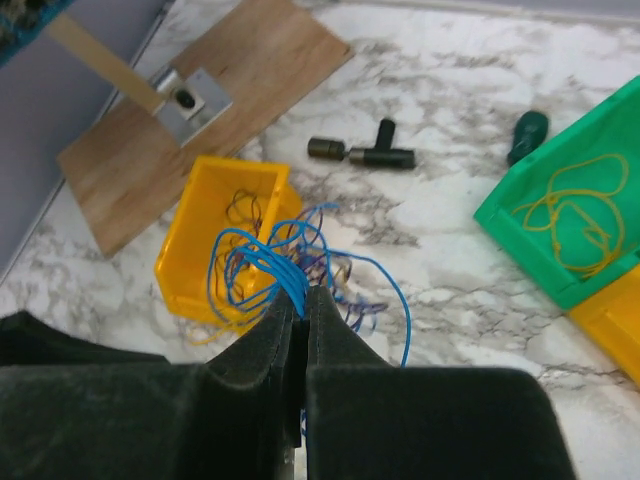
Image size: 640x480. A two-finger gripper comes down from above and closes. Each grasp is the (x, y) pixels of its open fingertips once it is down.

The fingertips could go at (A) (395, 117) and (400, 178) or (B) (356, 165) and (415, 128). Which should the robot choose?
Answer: A

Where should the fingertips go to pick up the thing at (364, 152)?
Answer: [[385, 176], [400, 119]]

